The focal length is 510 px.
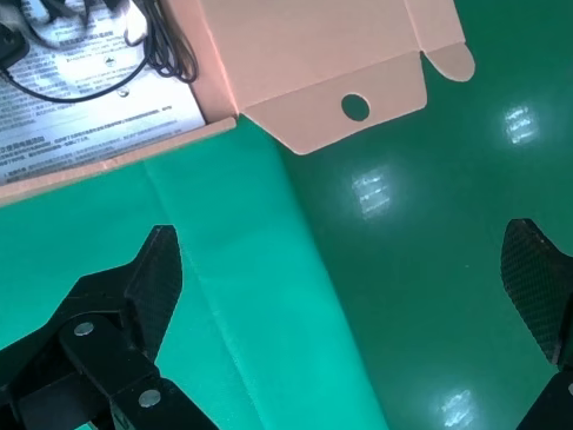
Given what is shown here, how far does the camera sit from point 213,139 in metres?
0.406

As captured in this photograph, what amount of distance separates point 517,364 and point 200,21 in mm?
475

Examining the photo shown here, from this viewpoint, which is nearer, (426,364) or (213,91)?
(213,91)

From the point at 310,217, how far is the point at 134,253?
5.84 inches

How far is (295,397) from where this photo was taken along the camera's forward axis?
426 mm

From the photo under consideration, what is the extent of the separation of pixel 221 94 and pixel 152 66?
0.208 feet

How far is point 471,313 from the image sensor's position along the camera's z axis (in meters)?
0.524

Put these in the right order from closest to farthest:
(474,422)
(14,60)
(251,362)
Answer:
(14,60), (251,362), (474,422)

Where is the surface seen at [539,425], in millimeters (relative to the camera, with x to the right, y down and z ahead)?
(37, 30, 73)

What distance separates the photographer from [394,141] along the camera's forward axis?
489 mm

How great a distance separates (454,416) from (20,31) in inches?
19.48

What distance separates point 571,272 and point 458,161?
429mm

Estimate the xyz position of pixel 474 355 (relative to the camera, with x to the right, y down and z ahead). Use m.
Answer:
(0.195, 0.145, 0.522)

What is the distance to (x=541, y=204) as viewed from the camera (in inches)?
22.18

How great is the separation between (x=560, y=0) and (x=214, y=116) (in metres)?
0.455

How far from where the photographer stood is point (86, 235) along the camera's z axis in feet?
1.181

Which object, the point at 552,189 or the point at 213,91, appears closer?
the point at 213,91

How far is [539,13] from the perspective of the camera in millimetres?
560

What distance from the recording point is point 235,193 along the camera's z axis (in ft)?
1.356

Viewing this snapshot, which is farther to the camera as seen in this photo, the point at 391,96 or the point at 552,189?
the point at 552,189

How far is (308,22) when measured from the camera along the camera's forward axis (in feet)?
1.205

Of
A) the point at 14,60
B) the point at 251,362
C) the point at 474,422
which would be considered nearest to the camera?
the point at 14,60

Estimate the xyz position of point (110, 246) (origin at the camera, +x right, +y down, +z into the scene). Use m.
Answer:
(-0.124, 0.022, 0.367)
